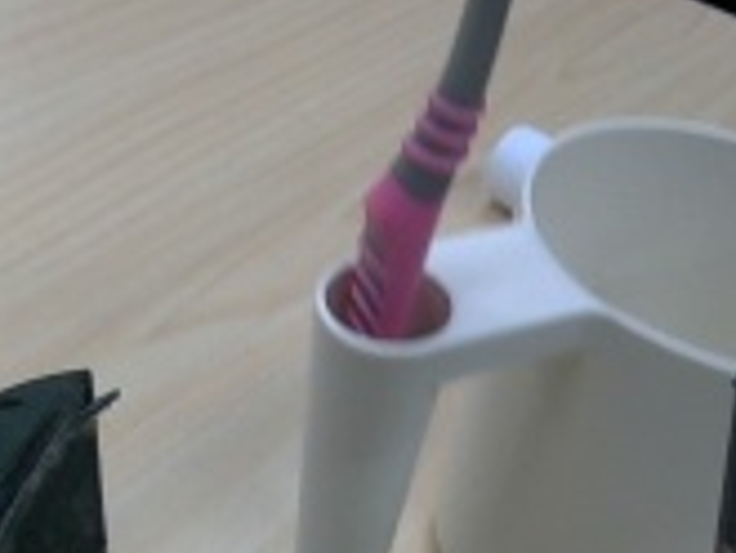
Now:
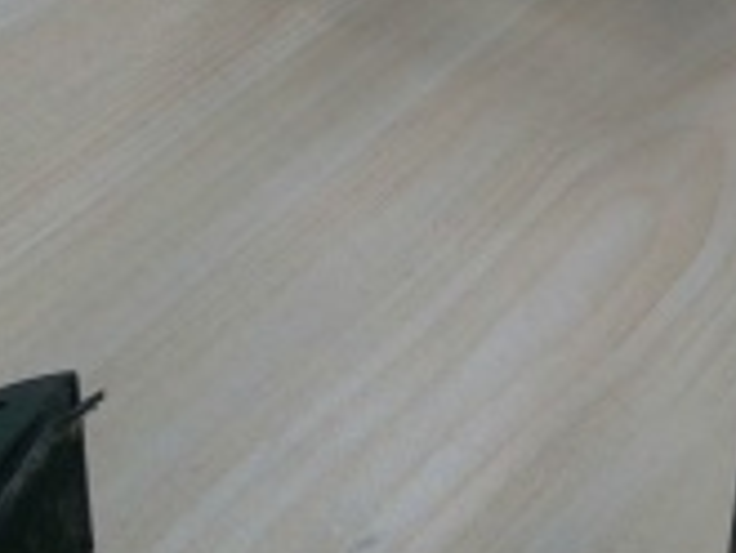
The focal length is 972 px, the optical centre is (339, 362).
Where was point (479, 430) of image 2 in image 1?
out of view
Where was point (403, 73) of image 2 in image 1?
out of view
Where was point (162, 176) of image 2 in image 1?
out of view
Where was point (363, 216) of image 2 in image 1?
out of view
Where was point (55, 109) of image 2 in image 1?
out of view
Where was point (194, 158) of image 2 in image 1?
out of view
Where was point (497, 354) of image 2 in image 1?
out of view
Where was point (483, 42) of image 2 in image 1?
out of view
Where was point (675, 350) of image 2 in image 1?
out of view
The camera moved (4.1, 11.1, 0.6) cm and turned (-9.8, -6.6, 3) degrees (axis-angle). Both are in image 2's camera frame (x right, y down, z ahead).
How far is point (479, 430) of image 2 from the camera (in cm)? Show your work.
In image 1: out of view, so can't triangulate
Depth by eye ≈ 14.8 cm
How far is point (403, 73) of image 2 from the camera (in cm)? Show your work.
In image 1: out of view, so can't triangulate
Depth by eye ≈ 19.6 cm
